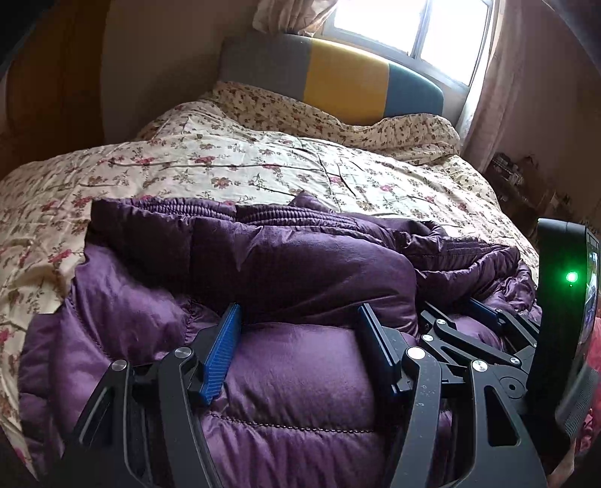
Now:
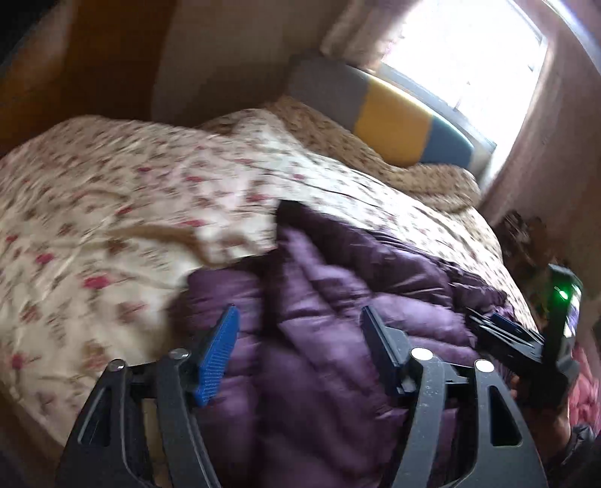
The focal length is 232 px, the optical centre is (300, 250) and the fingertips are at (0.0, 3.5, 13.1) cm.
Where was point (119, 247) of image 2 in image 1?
[16, 297]
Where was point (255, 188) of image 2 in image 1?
[144, 190]
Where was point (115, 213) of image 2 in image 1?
[19, 261]
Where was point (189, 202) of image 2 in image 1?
[68, 230]
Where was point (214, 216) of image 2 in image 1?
[81, 241]
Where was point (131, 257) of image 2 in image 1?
[21, 306]
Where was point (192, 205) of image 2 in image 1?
[71, 232]
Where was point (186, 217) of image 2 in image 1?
[62, 249]
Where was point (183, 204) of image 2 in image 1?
[63, 235]
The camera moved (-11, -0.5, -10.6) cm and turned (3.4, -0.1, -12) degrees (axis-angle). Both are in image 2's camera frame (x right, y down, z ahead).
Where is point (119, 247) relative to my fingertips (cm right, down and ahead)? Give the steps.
In image 1: (16, 297)
Lens distortion: too large to triangulate
Estimated depth: about 19.5 cm
Right of the camera: about -19.6 cm
Down from the camera: about -0.4 cm
Offset = (right, down, depth) - fingertips = (-19.6, -0.4, 19.5) - (0.0, 3.5, 13.1) = (-19.6, -3.9, 6.4) cm
Is that point where the fingertips would close? no
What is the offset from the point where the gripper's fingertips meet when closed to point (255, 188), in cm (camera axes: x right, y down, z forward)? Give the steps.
In image 1: (144, 190)
Lens distortion: too large to triangulate
Estimated depth: about 35.1 cm
Right of the camera: about -7.0 cm
Down from the camera: about -9.8 cm
Offset = (right, down, depth) - fingertips = (-7.0, -9.8, 35.1) - (0.0, 3.5, 13.1) = (-7.0, -13.3, 22.0) cm
Is that point where the fingertips would close? no
